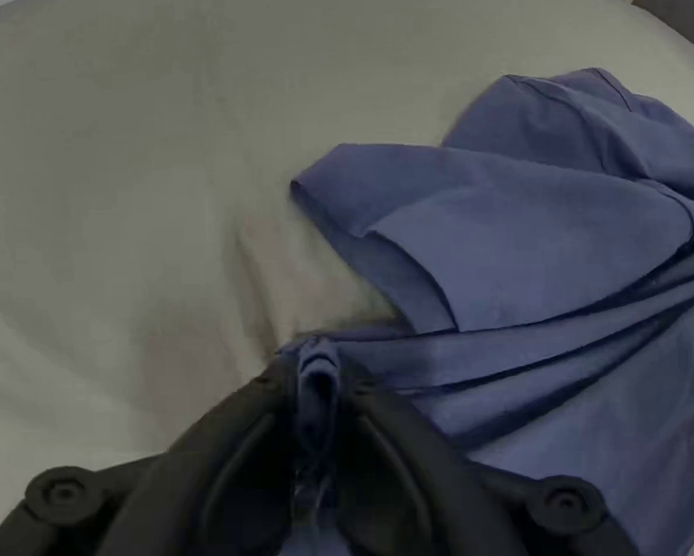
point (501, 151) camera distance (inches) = 6.0
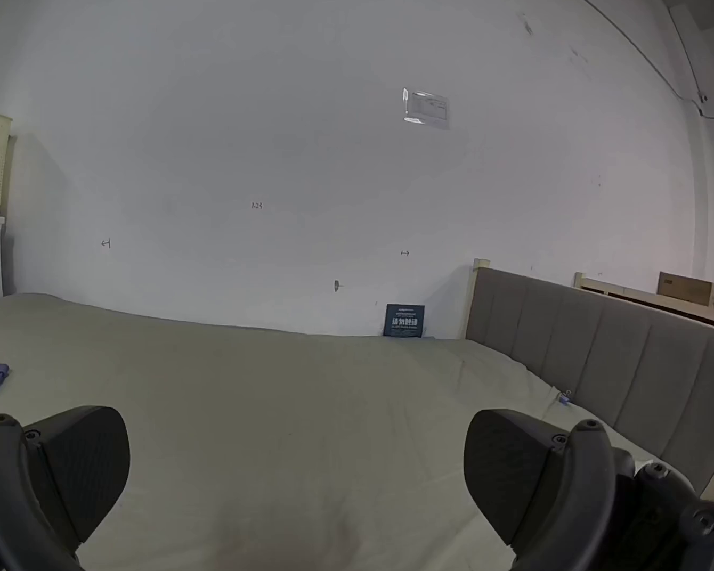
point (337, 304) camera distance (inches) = 47.9
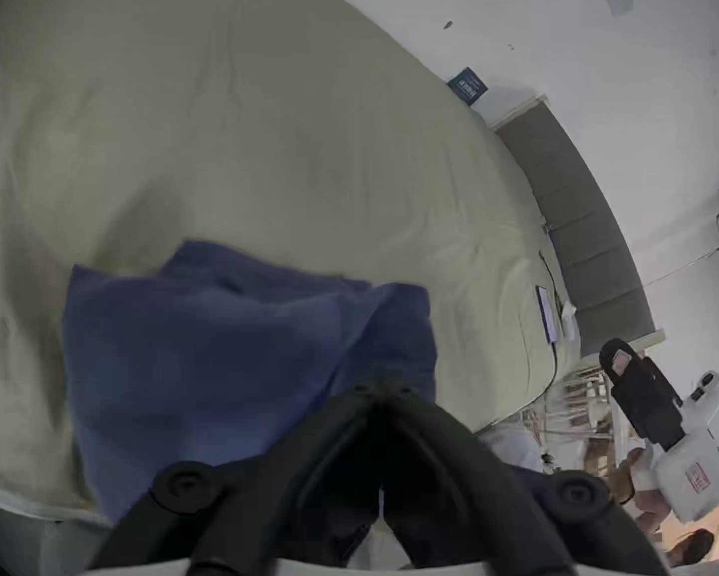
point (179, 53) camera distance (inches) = 7.0
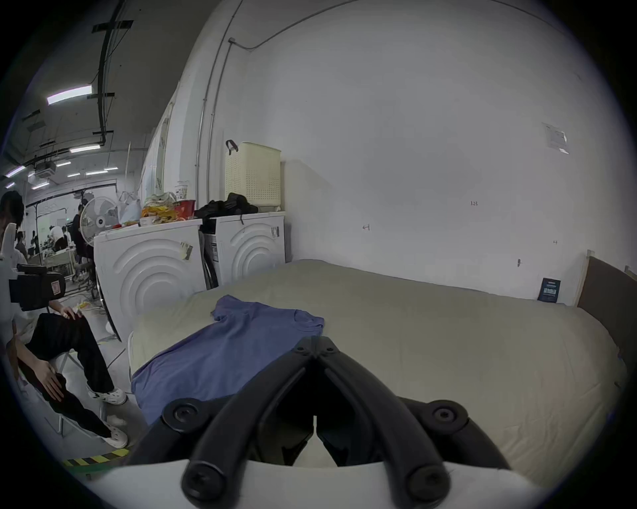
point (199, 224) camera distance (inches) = 33.0
